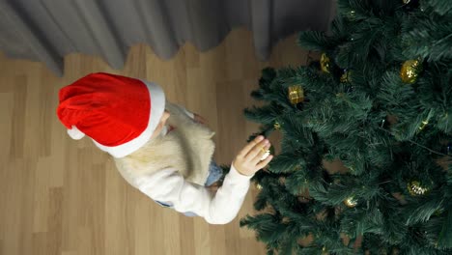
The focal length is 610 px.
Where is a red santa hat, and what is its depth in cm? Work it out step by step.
Pixel: (112, 111)
Edges: (58, 106), (161, 115)
Span in the image = √((161 - 58)² + (115 - 106)²) = 103 px
Physical span ≈ 25.7 cm
Distance from the camera = focal length · physical span / span in the image = 610 · 25.7 / 103 = 152.2 cm
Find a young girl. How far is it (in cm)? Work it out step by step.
Pixel: (159, 145)
Edges: (65, 87), (242, 197)
Span in the image = √((242 - 65)² + (197 - 87)²) = 208 px
Physical span ≈ 57.1 cm
Distance from the camera = focal length · physical span / span in the image = 610 · 57.1 / 208 = 167.5 cm
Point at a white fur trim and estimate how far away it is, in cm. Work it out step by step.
Pixel: (151, 125)
Edges: (118, 156), (164, 93)
Span in the image = √((164 - 118)² + (156 - 93)²) = 78 px
Physical span ≈ 20.4 cm
Distance from the camera = focal length · physical span / span in the image = 610 · 20.4 / 78 = 159.5 cm
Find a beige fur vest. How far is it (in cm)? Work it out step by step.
Pixel: (173, 151)
Edges: (119, 171), (213, 134)
Span in the image = √((213 - 119)² + (171 - 134)²) = 101 px
Physical span ≈ 30.2 cm
Distance from the camera = focal length · physical span / span in the image = 610 · 30.2 / 101 = 182.4 cm
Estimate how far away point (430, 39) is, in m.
1.173
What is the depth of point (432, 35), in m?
1.176
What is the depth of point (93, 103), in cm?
147.9
